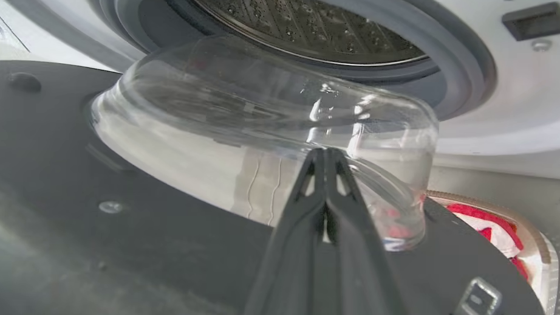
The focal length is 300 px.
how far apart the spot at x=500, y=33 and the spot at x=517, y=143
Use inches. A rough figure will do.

Straight line: 8 in.

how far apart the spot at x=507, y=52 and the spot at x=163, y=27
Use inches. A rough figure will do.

Straight line: 11 in.

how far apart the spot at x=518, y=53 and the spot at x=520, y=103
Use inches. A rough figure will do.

Straight line: 3 in.

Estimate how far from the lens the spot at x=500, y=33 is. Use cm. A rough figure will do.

It's 14 cm away.

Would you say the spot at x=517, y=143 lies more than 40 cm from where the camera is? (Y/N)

N

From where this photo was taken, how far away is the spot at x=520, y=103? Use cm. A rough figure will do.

Roughly 22 cm.

